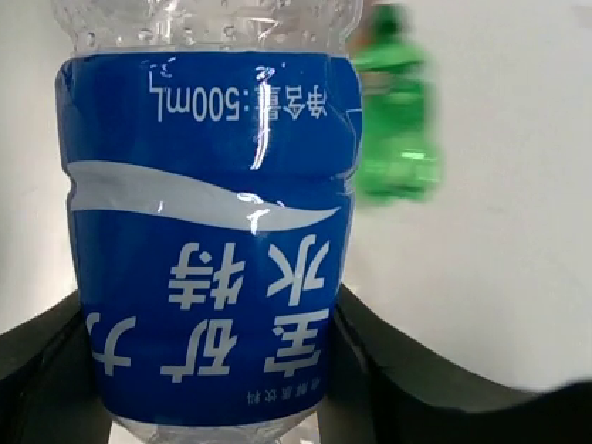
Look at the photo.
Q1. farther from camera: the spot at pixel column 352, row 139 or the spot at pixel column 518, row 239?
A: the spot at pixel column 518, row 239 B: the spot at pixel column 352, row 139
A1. A

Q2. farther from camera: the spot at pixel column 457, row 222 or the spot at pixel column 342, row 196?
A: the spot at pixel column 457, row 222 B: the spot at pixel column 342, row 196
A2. A

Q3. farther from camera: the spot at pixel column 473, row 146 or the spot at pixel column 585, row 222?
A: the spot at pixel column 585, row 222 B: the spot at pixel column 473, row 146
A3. A

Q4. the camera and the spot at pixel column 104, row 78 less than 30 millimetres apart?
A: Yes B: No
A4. B

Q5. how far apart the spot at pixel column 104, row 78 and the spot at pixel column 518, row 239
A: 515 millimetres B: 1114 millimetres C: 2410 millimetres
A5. A

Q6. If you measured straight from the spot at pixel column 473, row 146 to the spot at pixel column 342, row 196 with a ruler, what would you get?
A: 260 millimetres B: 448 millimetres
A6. B

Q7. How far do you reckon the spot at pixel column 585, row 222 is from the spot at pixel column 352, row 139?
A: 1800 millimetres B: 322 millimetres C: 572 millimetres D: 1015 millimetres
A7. C

